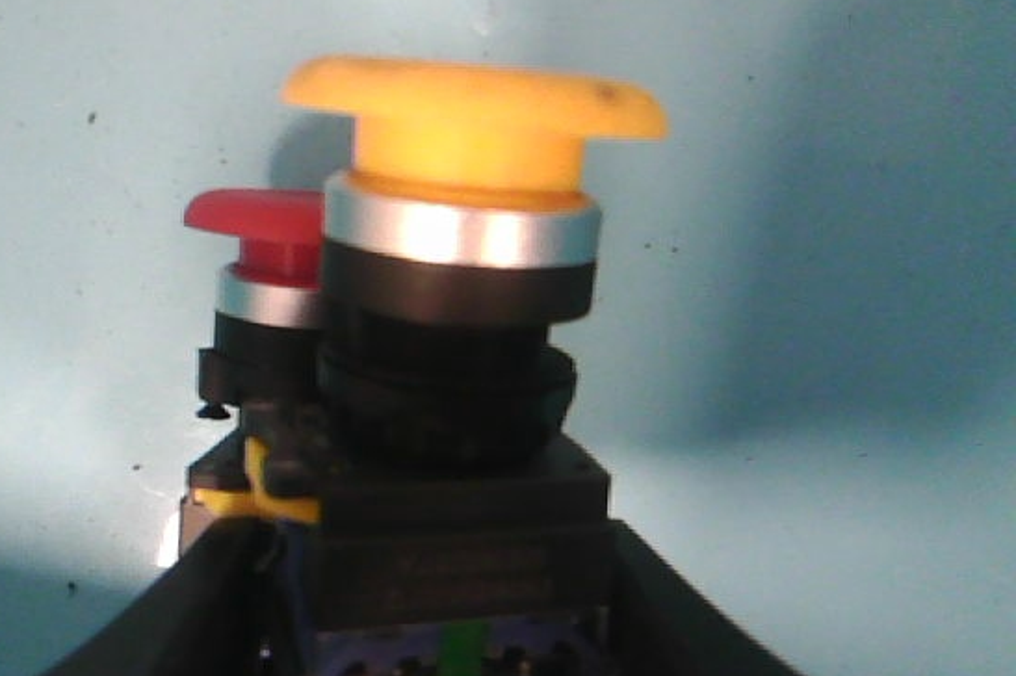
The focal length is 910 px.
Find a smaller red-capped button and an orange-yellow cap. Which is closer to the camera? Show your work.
Smaller red-capped button: pixel (275, 223), depth ≈ 11.4 cm
Orange-yellow cap: pixel (472, 130), depth ≈ 8.7 cm
Depths: 8.7 < 11.4
Answer: orange-yellow cap
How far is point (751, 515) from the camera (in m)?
0.17
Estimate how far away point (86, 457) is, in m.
0.18
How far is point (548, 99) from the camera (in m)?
0.09
